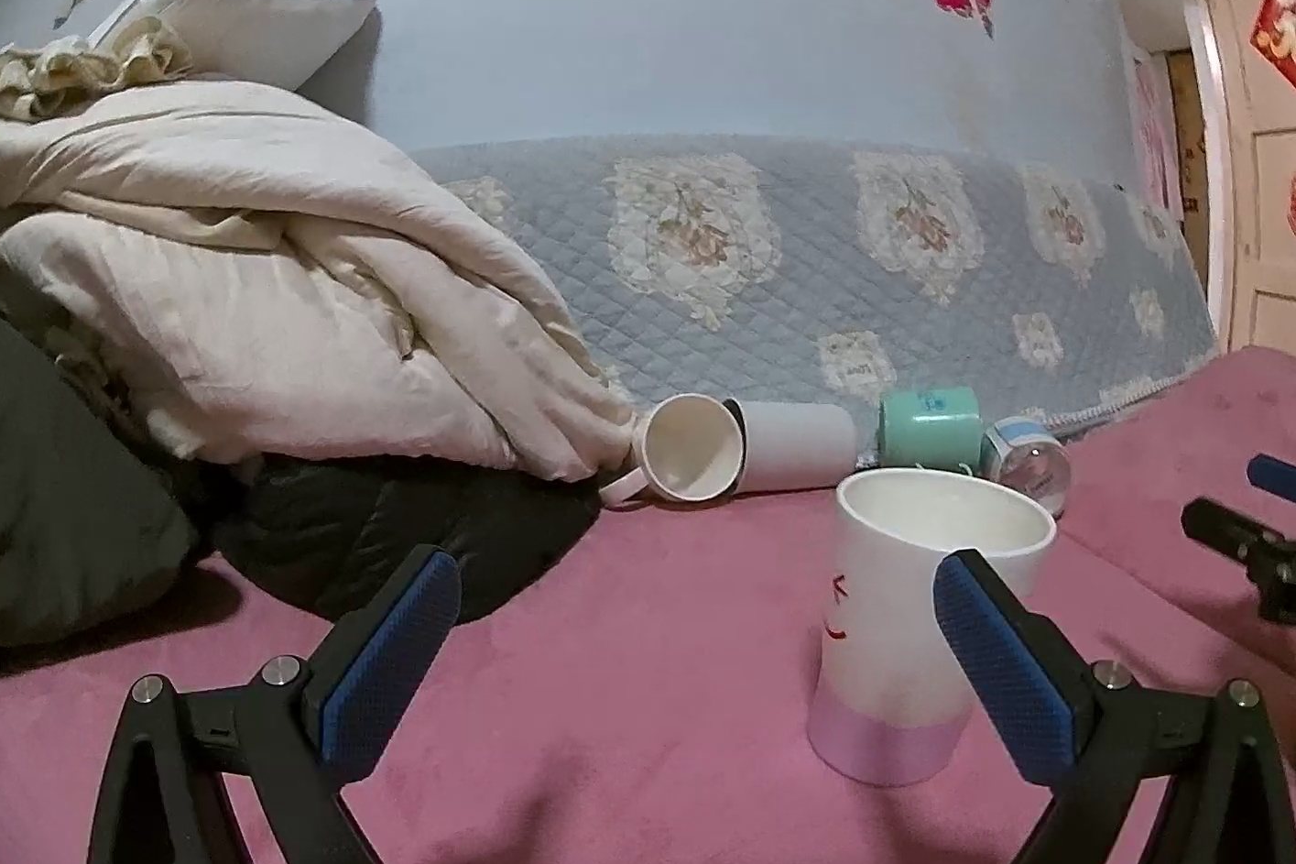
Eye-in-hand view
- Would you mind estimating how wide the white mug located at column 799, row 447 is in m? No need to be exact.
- 0.07 m.
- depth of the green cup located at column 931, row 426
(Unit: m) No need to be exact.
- 0.47 m.
